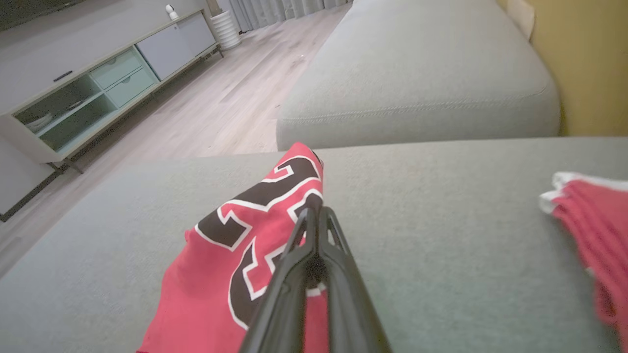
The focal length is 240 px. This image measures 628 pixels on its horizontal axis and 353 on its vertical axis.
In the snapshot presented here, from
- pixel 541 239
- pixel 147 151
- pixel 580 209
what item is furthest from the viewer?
pixel 147 151

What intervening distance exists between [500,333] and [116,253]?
42.1cm

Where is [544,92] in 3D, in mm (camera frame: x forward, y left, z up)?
(378, -378, 169)

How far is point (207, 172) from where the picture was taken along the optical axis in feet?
1.325

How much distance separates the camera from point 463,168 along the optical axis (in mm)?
257

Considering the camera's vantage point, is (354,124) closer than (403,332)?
No

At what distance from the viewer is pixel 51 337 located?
0.258m

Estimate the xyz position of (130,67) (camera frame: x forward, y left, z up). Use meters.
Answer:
(1.851, 1.454, 1.012)

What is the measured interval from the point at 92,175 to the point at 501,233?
2113 mm

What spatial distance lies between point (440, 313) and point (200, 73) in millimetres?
3063

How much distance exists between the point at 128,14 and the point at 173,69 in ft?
1.952

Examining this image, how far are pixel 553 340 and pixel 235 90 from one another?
208.1cm

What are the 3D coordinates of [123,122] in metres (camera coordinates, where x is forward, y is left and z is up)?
(2.117, 1.712, 0.655)

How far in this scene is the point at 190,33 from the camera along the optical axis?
2.355 meters

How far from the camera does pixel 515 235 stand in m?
0.190

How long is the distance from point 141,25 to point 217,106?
142.2 cm

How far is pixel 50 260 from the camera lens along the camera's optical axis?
366mm

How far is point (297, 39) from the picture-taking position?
7.763 feet

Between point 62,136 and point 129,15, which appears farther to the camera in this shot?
point 129,15

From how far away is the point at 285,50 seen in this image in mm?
2215

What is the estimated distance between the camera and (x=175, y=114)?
1866 millimetres

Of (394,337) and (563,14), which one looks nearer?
(394,337)

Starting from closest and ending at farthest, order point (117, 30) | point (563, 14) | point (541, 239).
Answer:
point (541, 239) → point (563, 14) → point (117, 30)
